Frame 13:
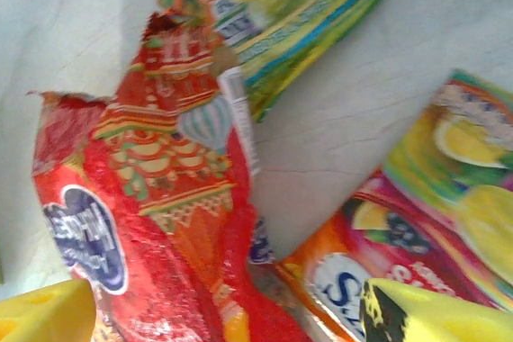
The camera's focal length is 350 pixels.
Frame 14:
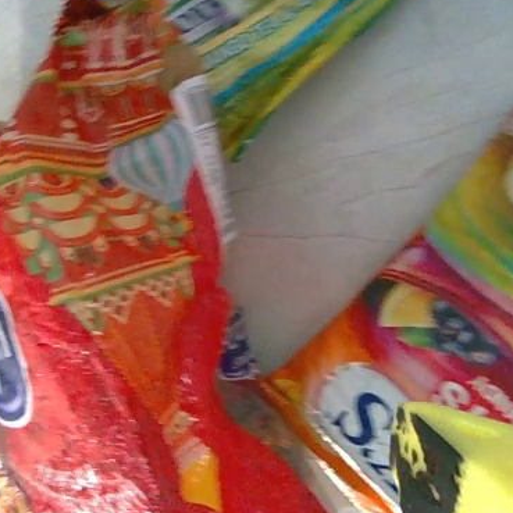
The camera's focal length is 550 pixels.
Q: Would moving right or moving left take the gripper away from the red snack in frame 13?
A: right
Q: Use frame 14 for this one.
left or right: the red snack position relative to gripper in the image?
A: left
